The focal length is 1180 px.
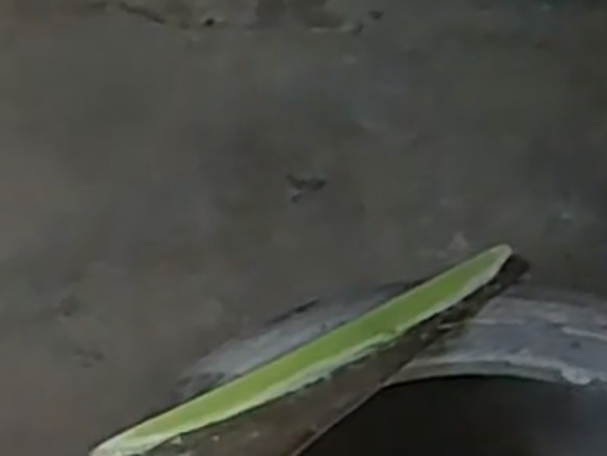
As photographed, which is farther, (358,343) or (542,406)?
(542,406)

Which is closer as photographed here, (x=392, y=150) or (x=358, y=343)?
(x=358, y=343)

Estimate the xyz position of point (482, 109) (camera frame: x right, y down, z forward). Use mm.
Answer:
(200, -133, 1364)

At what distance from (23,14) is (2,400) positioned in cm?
61.7

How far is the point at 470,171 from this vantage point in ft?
4.28

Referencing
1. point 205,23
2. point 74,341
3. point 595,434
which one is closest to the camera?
point 595,434

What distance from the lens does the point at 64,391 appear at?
3.484ft

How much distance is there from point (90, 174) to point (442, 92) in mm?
416

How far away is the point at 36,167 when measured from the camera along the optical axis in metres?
1.27

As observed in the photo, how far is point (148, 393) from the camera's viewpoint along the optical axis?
1.04 metres

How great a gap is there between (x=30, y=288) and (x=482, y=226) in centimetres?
46.9

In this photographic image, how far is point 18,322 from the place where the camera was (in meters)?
1.13

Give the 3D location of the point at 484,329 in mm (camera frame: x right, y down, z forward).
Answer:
(128, 73, 856)

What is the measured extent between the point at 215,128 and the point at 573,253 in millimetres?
417

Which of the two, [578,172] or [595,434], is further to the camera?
[578,172]

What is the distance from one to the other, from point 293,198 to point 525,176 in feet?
0.84

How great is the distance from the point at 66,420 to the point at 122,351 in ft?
0.30

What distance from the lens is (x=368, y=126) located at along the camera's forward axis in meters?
1.34

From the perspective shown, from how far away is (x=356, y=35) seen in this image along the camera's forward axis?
147.0 centimetres

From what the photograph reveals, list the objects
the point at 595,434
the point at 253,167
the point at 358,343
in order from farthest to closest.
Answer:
the point at 253,167 > the point at 595,434 > the point at 358,343

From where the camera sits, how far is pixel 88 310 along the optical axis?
113.7cm

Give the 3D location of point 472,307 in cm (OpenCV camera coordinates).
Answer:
(12.0, 5.7, 85.8)

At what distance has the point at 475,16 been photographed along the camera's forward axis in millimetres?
1493
